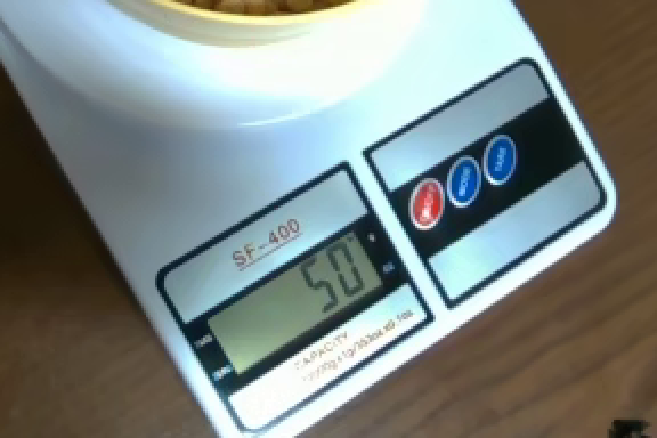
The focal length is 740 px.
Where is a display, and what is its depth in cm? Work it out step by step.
Location: (315, 290)
Opposite edges: (223, 347), (366, 257)
Apparent size = √((366 − 223)² + (347 − 257)²) = 169 px
Real size ≈ 5.0 cm
Distance from the camera = focal length × real size ÷ apparent size = 740 × 5.0 ÷ 169 = 21.9 cm
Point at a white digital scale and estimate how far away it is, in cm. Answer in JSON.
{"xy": [325, 215], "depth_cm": 22.1}
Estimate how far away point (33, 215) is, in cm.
23.1
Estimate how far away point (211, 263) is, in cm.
21.4
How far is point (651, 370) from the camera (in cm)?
25.0
